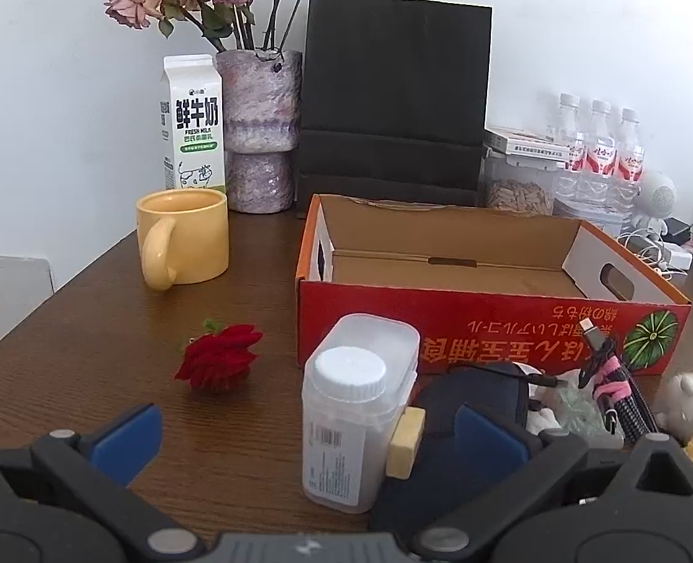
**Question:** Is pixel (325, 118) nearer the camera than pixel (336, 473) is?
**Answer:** No

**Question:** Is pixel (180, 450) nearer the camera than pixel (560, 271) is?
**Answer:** Yes

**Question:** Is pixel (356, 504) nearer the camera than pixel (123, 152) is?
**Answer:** Yes

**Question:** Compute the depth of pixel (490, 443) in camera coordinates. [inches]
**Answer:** Maybe 4.4 inches.

